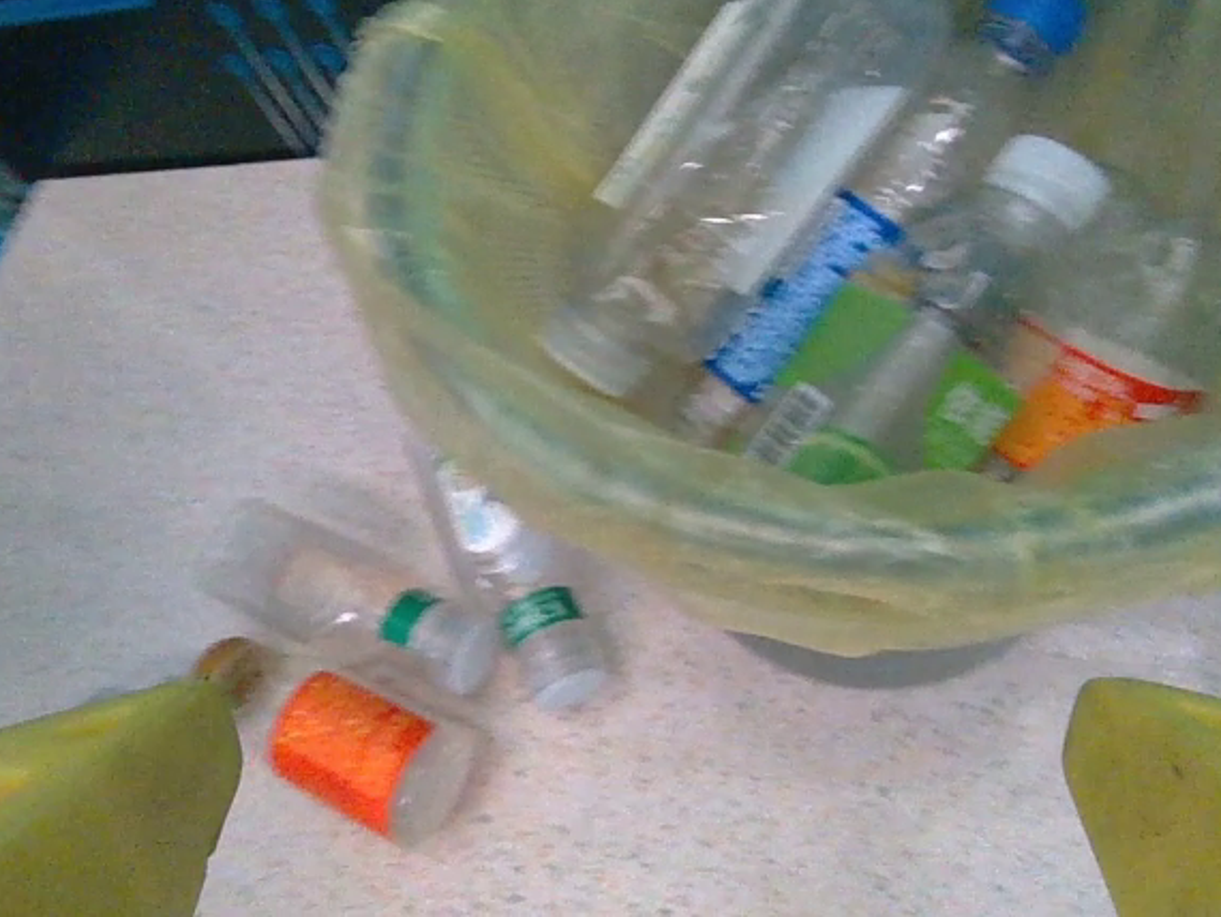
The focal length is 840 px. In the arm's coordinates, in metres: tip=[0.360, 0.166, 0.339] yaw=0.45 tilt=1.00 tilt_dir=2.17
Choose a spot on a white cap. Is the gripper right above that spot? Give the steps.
White cap: pixel (1039, 168)
Spot straight below the gripper: (806, 848)
Gap right in the image ~ 0.094 m
Gap up in the image ~ 0.162 m
Image right, in the arm's axes = (cos(yaw), sin(yaw)) = (cos(0.45), sin(0.45)) = (0.900, 0.435)
Image up, in the arm's axes = (-sin(yaw), cos(yaw)) = (-0.435, 0.900)
Move = gap right * image right + gap up * image up = 0.094 * (0.900, 0.435) + 0.162 * (-0.435, 0.900) = (0.014, 0.187) m
Target = tip + move = (0.360, 0.166) + (0.014, 0.187) = (0.374, 0.353) m
Distance to move = sqrt(0.014**2 + 0.187**2) = 0.188 m
Lined up (within 0.02 m)? 0.188 >= 0.02, so no
